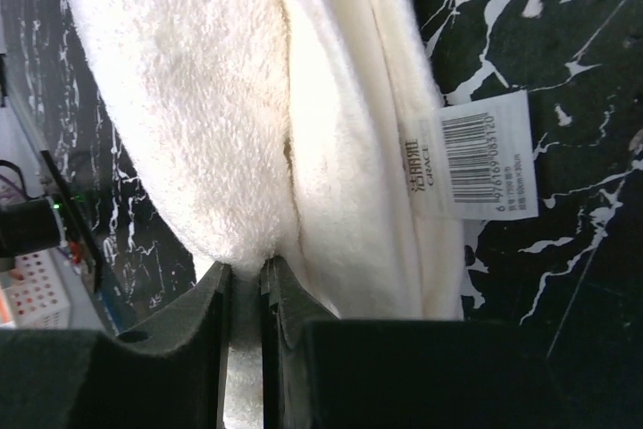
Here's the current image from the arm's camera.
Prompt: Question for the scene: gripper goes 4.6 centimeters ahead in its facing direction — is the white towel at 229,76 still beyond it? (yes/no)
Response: No

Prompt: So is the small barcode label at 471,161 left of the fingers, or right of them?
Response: Easy: right.

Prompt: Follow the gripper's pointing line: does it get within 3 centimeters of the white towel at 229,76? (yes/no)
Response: No

